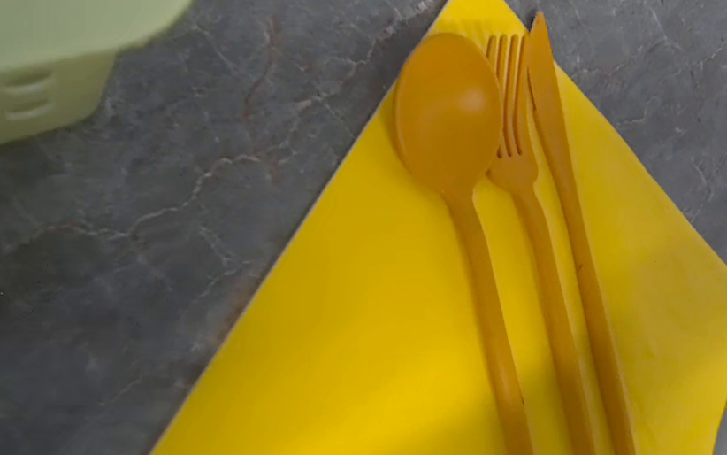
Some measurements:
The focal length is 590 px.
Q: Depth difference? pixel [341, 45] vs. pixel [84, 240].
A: 3.6cm
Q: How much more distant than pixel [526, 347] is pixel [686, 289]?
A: 4.0cm
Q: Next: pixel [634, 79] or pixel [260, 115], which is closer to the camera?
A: pixel [260, 115]
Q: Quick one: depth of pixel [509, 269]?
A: 20.7cm
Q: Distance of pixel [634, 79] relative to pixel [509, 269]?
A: 11.1cm
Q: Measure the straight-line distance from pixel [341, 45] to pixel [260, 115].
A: 3.5cm
